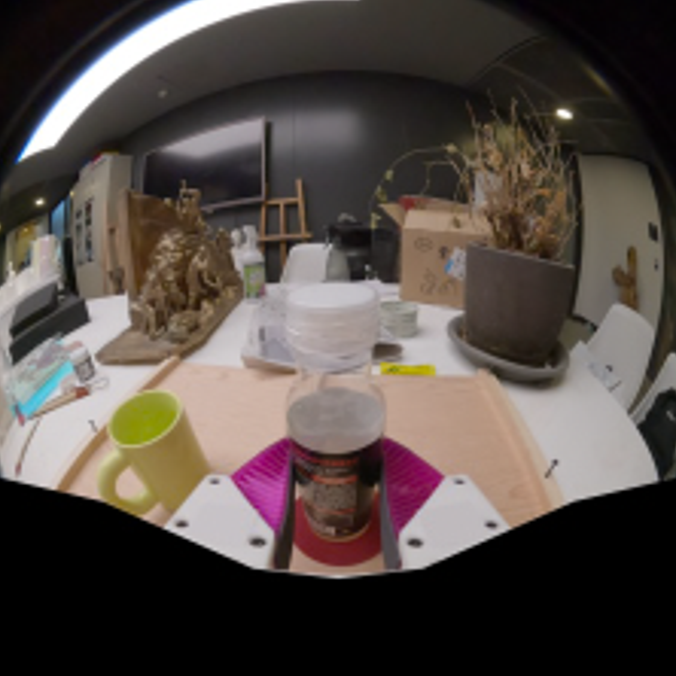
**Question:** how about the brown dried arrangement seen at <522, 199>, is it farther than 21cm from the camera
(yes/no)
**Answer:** yes

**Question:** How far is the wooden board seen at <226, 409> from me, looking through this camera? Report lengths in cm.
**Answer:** It's 33.0cm away.

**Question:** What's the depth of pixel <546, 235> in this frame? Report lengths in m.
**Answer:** 0.315m or so.

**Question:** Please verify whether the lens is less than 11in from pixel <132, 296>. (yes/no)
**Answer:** no

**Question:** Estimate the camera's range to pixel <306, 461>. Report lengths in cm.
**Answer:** It's about 10.7cm away.

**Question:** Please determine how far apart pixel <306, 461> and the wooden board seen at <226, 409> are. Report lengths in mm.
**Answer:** It comes to 266mm.

